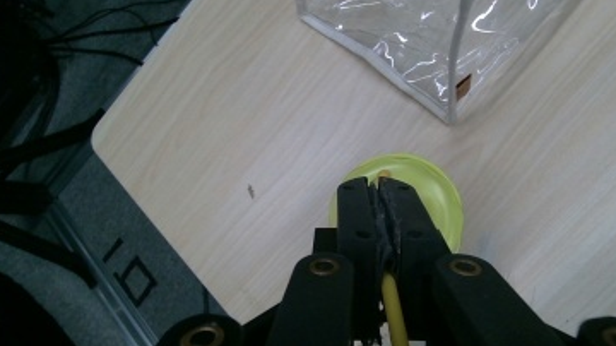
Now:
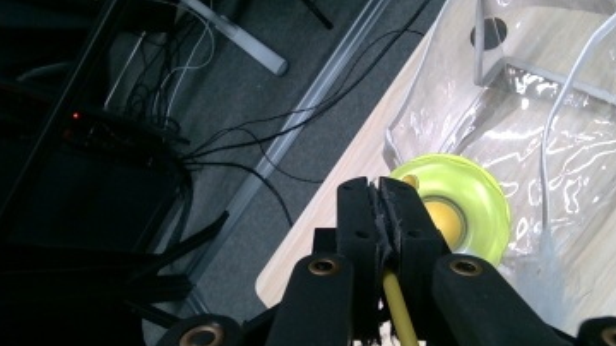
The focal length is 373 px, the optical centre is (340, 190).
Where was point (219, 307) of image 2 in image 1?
[88, 224]
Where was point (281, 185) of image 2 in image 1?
hidden
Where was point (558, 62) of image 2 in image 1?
out of view
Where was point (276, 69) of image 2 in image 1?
out of view
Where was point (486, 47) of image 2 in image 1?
out of view
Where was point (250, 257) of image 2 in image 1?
hidden
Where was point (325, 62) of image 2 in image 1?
out of view
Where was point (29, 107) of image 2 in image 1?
out of view
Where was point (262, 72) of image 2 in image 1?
out of view
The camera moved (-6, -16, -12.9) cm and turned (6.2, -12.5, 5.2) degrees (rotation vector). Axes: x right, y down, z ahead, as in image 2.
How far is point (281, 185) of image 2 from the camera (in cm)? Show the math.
Match in image 1: hidden, so can't triangulate
Estimated depth ≈ 149.3 cm
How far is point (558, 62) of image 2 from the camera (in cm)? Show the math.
Match in image 1: out of view, so can't triangulate
Estimated depth ≈ 47.4 cm
